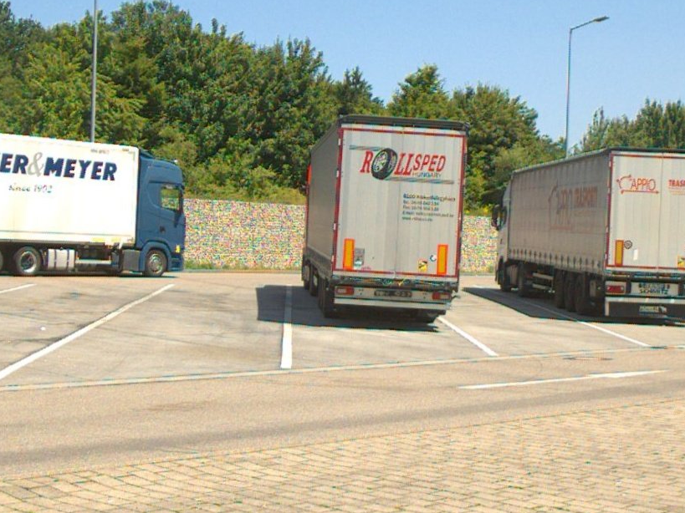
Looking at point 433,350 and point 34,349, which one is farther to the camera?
point 433,350

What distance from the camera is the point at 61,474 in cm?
814

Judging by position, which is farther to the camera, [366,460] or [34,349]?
[34,349]

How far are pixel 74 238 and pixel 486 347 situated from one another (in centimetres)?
2123

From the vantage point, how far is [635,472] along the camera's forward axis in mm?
9120

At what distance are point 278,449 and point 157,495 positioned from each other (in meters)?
1.72

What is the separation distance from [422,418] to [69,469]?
16.4 feet

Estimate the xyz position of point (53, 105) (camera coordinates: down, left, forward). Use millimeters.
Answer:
(-5407, 10902, 50650)

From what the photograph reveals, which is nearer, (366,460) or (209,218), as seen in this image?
(366,460)

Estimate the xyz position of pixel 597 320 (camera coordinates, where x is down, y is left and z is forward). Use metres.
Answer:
(1.47, -6.17, 32.83)

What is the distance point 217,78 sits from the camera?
58604mm

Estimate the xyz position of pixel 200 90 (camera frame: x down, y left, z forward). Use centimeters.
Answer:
(-672, 605, 5729)

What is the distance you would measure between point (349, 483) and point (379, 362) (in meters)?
12.0

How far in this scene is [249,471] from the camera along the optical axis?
8712 mm

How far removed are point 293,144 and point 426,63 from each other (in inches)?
517

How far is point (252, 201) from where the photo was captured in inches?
2154

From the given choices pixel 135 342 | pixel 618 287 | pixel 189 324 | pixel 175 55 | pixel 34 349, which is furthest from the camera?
pixel 175 55

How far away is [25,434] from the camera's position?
11.1 metres

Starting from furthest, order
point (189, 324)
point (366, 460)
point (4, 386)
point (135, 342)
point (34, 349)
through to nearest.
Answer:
point (189, 324) → point (135, 342) → point (34, 349) → point (4, 386) → point (366, 460)

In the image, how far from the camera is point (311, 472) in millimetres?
8714

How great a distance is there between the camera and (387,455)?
31.6 ft

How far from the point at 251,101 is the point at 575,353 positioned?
120 feet

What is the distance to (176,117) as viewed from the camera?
56.0m
